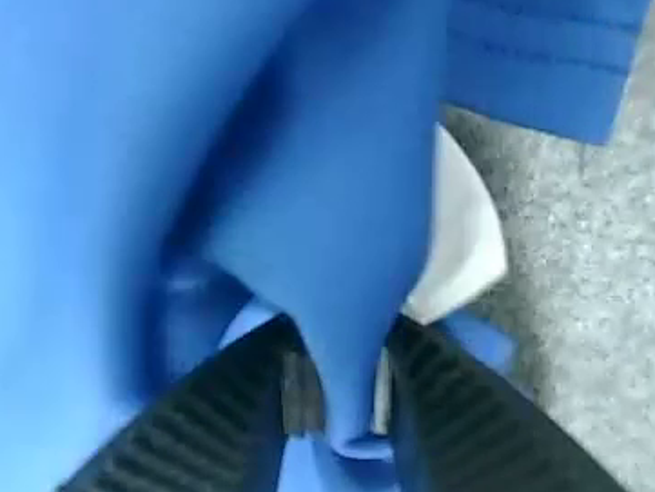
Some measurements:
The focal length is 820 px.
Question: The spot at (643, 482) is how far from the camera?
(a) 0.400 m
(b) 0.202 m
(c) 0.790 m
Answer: (b)

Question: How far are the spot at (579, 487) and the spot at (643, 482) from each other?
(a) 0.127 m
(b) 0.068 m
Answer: (a)

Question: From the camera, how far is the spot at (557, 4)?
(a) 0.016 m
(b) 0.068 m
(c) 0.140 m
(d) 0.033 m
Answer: (c)

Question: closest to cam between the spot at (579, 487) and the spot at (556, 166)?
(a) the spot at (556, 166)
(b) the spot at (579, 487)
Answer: (b)

